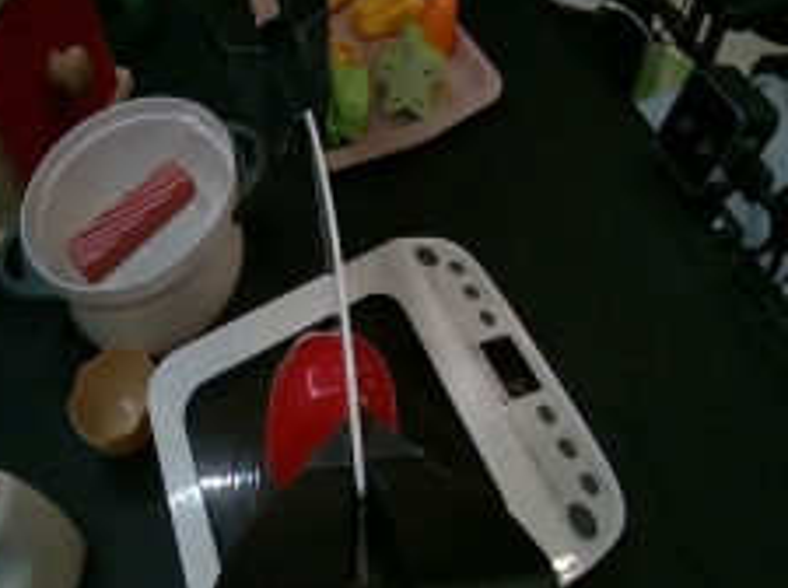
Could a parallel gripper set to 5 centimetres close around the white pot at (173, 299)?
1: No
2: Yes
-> 1
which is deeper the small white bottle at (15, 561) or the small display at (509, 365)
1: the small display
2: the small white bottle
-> 1
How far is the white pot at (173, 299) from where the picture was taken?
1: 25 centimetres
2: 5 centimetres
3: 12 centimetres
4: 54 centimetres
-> 1
